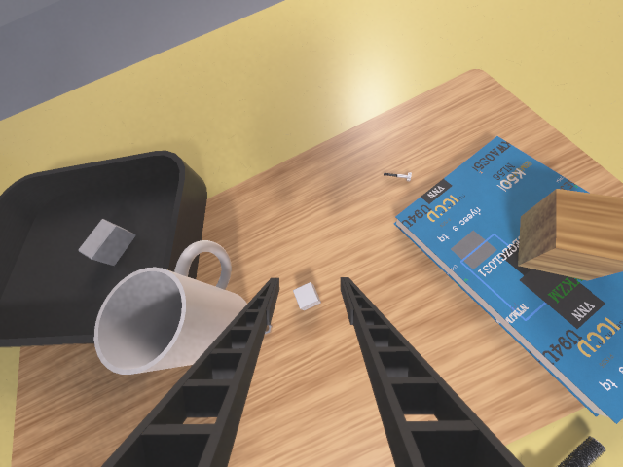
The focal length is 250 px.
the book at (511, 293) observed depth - 21.4 centimeters
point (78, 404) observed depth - 26.6 centimeters
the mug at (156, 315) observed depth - 22.4 centimeters
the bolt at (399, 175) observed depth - 28.7 centimeters
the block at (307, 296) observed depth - 24.4 centimeters
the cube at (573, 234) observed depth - 17.7 centimeters
